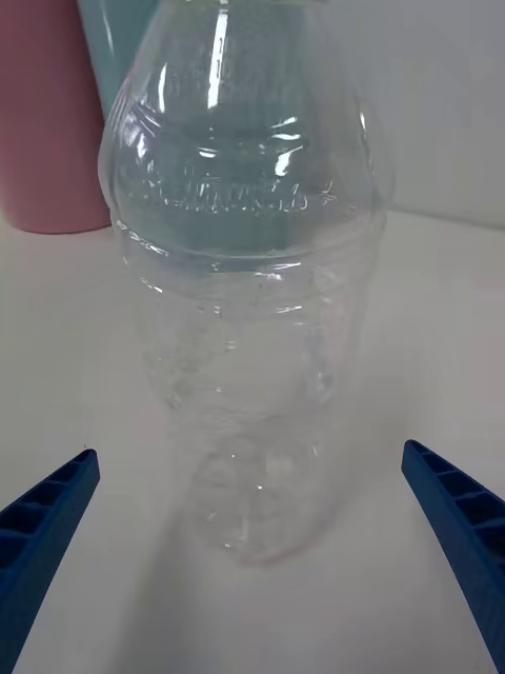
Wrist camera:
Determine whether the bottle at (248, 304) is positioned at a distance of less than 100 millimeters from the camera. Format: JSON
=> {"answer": false}
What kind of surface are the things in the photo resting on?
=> A plain white surface
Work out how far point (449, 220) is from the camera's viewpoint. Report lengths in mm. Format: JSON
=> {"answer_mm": 399}
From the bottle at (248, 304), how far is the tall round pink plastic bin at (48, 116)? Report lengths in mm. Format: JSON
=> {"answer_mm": 225}
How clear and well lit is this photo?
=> It is evenly lit but a little soft, with bright highlights reflecting off shiny plastic.
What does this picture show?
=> A clear, empty plastic bottle stands on a white surface between two blue gripper fingers, with a pink object and a pale blue-green object behind it.
